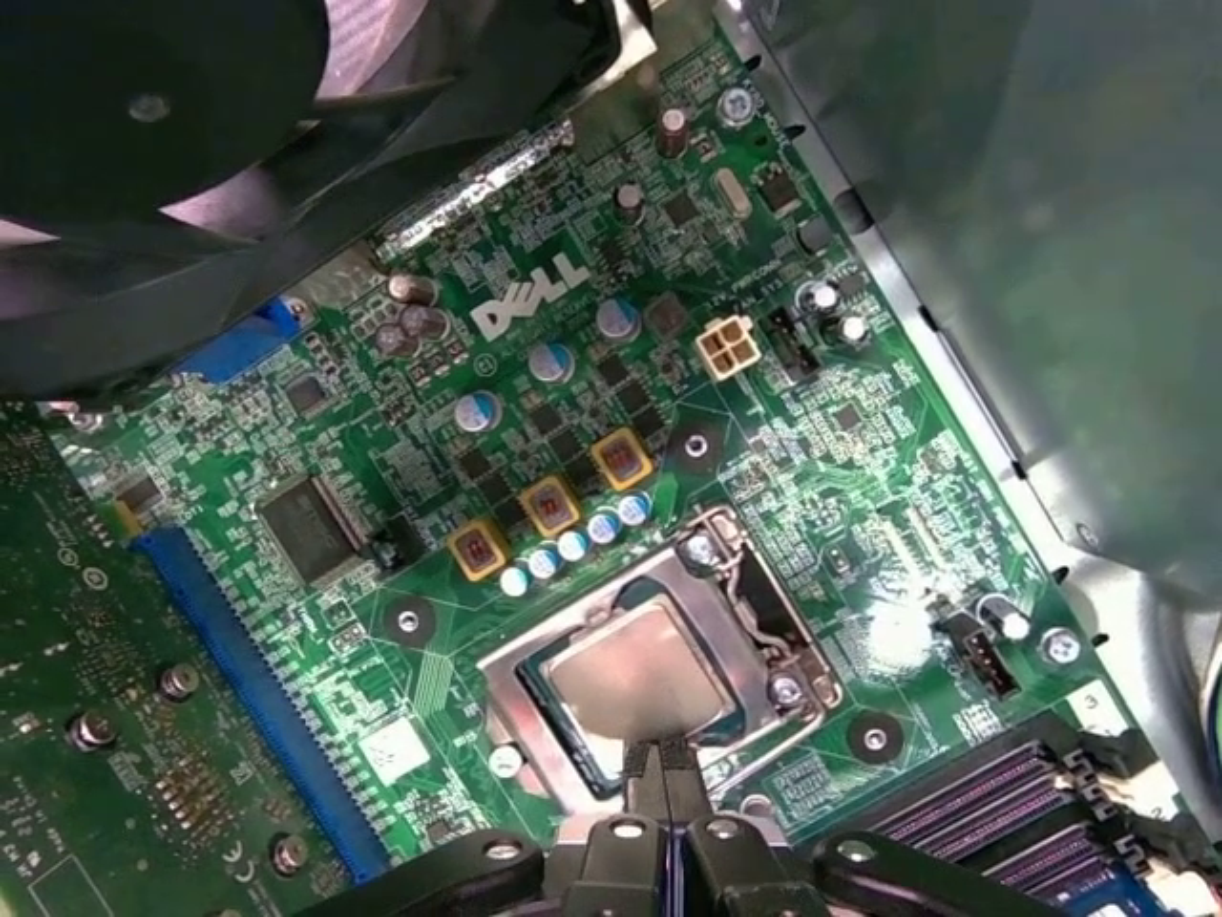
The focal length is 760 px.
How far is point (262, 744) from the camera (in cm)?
16.1
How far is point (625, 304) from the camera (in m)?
0.154
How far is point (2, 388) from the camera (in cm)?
9.6
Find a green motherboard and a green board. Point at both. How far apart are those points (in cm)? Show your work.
Green motherboard: pixel (812, 430), depth: about 16.1 cm
Green board: pixel (860, 488), depth: about 16.1 cm
Offset across the image: about 1.6 cm
Depth offset = 16.1 - 16.1 = 0.0 cm
Distance = sqrt(offset across the image^2 + depth offset^2) = sqrt(1.6^2 + 0.0^2) = 1.6 cm
